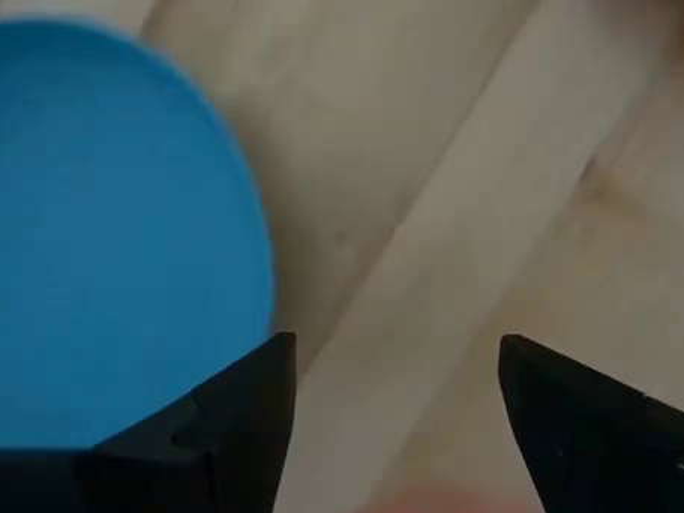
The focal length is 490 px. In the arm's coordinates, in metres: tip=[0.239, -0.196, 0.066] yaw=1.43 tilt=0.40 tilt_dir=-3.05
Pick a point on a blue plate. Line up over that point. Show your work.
Blue plate: pixel (77, 285)
Spot straight below the gripper: (408, 332)
Gap right in the image ≈ -0.136 m
Gap up in the image ≈ 0.018 m
Image right, in the arm's axes = (cos(yaw), sin(yaw)) = (cos(1.43), sin(1.43)) = (0.140, 0.990)
Image up, in the arm's axes = (-sin(yaw), cos(yaw)) = (-0.990, 0.140)
Move = gap right × image right + gap up × image up = -0.136 × (0.140, 0.990) + 0.018 × (-0.990, 0.140) = (-0.037, -0.132) m
Goal = tip + move = (0.239, -0.196) + (-0.037, -0.132) = (0.202, -0.328) m
Length of the move = √((-0.037)² + (-0.132)²) = 0.137 m
Already lined up (within 0.02 m)? 0.137 ≥ 0.02, so no
